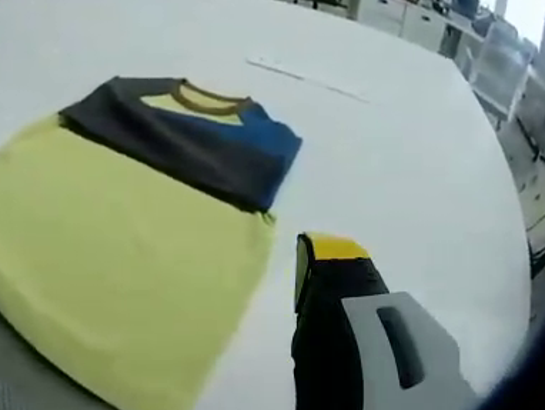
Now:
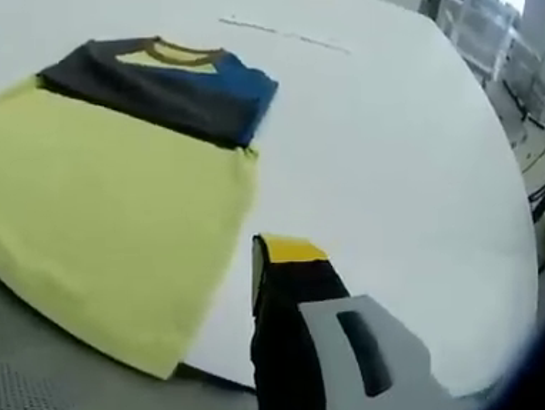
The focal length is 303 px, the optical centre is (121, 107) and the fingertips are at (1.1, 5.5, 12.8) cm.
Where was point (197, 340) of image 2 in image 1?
[201, 397]
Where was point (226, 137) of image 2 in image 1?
[246, 200]
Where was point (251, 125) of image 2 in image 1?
[273, 187]
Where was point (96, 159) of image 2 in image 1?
[115, 213]
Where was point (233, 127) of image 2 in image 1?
[254, 189]
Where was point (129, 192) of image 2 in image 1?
[146, 251]
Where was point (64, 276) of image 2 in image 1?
[80, 330]
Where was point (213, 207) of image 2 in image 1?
[228, 273]
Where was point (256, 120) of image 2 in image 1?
[277, 182]
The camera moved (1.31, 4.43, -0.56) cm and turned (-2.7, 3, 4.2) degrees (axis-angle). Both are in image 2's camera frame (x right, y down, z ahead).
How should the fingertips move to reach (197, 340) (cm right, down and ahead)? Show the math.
In image 1: (201, 397)
Lens distortion: too large to triangulate
Estimated depth ~ 16.6 cm
Right of the camera ~ 5.5 cm
Down from the camera ~ 16.9 cm
From the fingertips = (right, down, depth) - fingertips = (5.5, 16.9, 16.6) - (1.1, 5.5, 12.8) = (4.4, 11.4, 3.8) cm
Between the fingers? no
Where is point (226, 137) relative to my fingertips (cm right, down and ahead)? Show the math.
In image 1: (246, 200)
Lens distortion: too large to triangulate
Estimated depth ~ 31.9 cm
Right of the camera ~ 11.6 cm
Down from the camera ~ 3.4 cm
From the fingertips = (right, down, depth) - fingertips = (11.6, 3.4, 31.9) - (1.1, 5.5, 12.8) = (10.5, -2.1, 19.1) cm
Between the fingers? no
